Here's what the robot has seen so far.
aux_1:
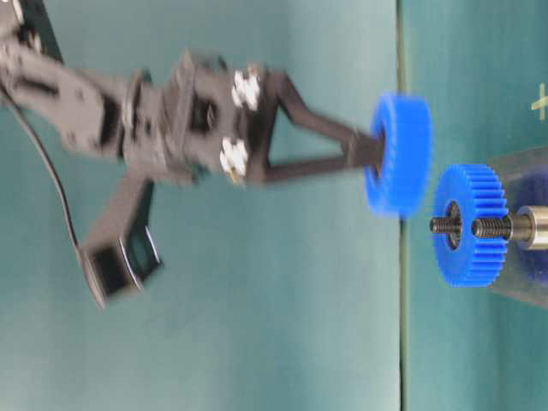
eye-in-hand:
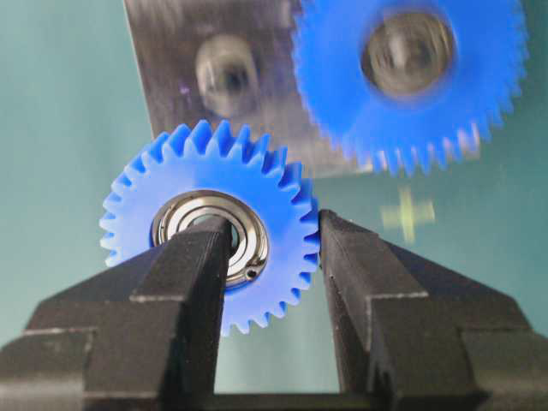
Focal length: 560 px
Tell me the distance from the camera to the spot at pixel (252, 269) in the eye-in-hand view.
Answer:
Close to 0.173 metres.
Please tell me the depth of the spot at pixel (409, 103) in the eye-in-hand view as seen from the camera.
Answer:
About 0.206 metres from the camera.
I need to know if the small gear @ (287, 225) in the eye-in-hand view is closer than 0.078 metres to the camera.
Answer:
No.
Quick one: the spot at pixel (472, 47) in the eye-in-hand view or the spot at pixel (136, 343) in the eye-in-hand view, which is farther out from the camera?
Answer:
the spot at pixel (472, 47) in the eye-in-hand view
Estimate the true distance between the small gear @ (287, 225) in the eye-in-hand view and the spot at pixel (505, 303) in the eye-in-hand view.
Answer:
I'd say 0.083 metres.
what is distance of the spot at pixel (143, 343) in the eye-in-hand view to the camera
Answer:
Around 0.081 metres.
